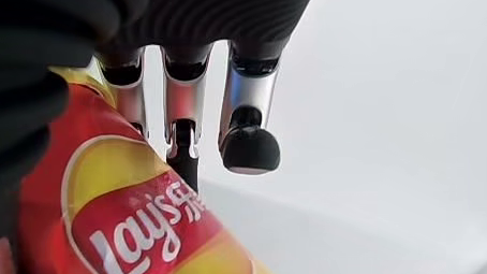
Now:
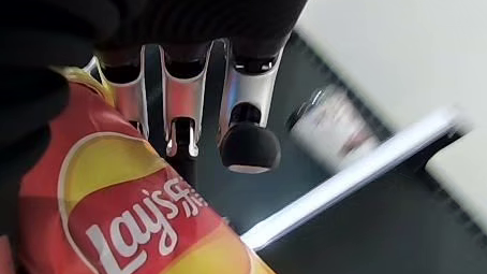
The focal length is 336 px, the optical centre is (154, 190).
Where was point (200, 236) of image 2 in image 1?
moved
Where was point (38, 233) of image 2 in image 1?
moved
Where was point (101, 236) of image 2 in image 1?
moved
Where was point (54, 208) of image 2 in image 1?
moved
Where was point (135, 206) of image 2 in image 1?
moved
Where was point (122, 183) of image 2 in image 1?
moved
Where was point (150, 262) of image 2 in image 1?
moved
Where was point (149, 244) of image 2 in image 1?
moved
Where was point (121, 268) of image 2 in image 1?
moved
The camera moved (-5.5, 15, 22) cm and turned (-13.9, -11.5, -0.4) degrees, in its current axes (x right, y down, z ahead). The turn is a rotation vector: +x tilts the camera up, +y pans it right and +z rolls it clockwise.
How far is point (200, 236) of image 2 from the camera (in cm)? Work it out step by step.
In image 1: it moved, so can't triangulate
Depth ≈ 8.3 cm
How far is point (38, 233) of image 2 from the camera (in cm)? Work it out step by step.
In image 1: it moved, so can't triangulate
Depth ≈ 8.1 cm
